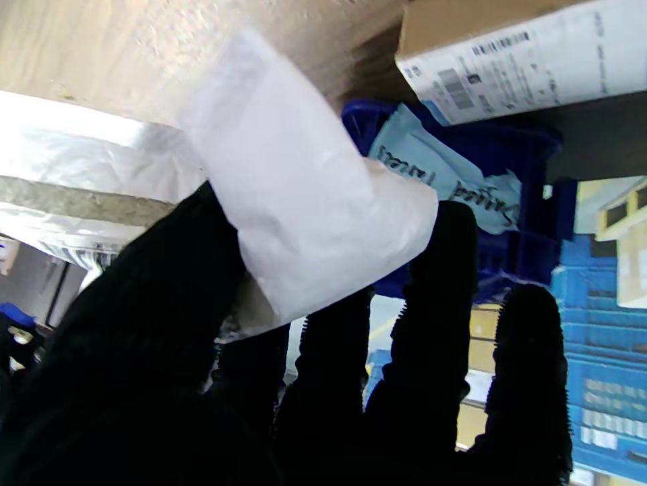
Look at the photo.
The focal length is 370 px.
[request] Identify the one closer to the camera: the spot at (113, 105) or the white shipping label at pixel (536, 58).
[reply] The white shipping label at pixel (536, 58), it seems.
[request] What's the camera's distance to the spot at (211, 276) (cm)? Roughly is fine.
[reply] Somewhere near 8 cm.
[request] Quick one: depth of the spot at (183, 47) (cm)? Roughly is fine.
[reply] 34 cm from the camera.
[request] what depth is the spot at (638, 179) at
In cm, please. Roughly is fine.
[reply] Around 42 cm.
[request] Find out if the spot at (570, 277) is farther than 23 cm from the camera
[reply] Yes.
